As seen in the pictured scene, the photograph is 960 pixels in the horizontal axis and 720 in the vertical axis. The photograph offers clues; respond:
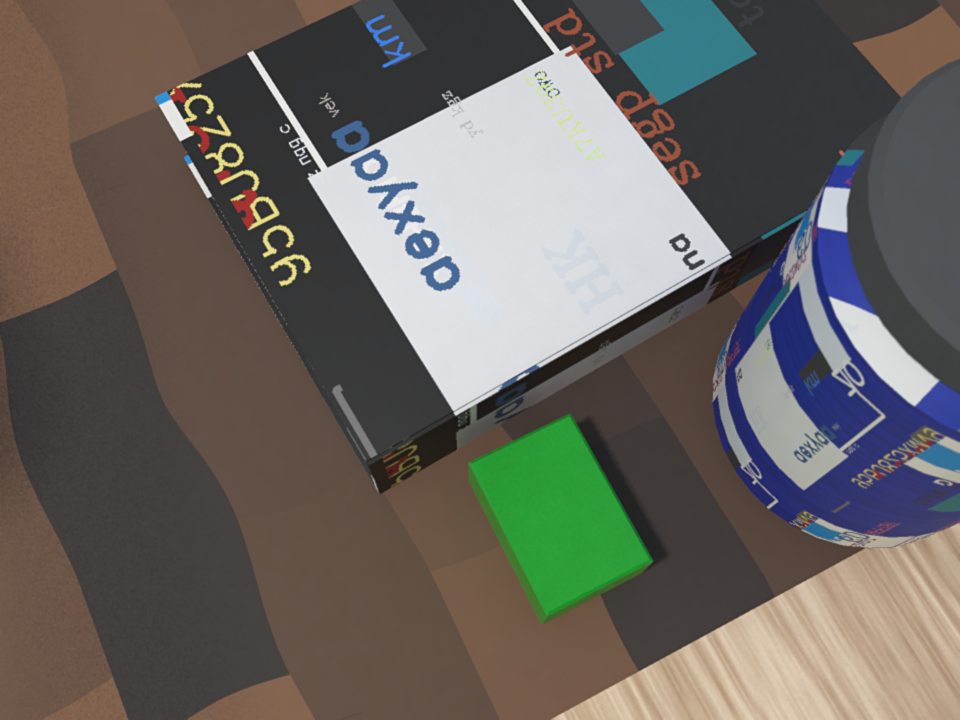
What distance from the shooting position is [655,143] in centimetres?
27.9

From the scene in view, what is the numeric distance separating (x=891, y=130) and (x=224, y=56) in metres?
0.223

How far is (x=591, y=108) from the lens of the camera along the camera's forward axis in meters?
0.283

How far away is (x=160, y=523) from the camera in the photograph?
0.893ft

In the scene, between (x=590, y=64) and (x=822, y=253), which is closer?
(x=822, y=253)

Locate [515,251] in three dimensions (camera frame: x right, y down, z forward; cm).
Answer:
(0.9, -2.9, 26.7)

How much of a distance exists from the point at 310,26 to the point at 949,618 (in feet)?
0.793

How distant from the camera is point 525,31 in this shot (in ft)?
0.960

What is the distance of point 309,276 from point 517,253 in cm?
5.5

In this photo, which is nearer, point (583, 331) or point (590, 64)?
point (583, 331)

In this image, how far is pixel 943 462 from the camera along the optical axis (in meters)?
0.195

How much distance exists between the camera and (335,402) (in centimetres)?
25.1

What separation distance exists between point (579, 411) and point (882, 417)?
10.3cm

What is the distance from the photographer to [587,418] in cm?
28.4

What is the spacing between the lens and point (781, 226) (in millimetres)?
271

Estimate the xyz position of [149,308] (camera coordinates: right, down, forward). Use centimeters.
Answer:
(-9.7, -1.5, 29.5)

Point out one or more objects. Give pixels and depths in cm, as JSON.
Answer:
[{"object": "block", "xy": [557, 518], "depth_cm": 25.3}]
